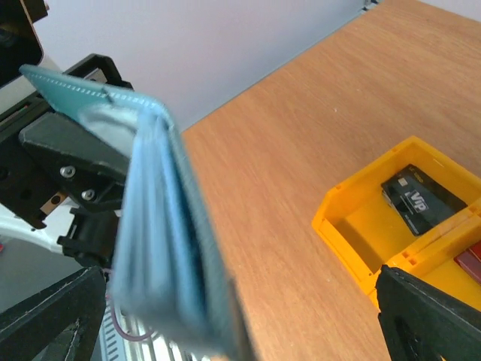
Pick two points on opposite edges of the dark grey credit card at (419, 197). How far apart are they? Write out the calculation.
Real size ≈ 6.7 cm
Opposite edges: (399, 214), (438, 183)
Apparent size = √((438 - 399)² + (214 - 183)²) = 50 px
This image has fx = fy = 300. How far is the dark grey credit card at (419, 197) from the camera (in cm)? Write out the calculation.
Depth = focal length · real size / apparent size = 300 · 6.7 / 50 = 40.2 cm
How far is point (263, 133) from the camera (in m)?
0.598
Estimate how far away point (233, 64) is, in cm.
70.8
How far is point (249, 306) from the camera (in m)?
0.428
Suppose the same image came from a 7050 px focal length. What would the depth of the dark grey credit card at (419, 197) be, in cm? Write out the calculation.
Depth = focal length · real size / apparent size = 7050 · 6.7 / 50 = 944.7 cm
